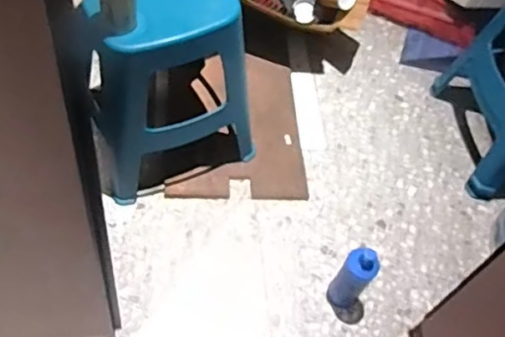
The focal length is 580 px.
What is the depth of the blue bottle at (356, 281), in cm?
112.7
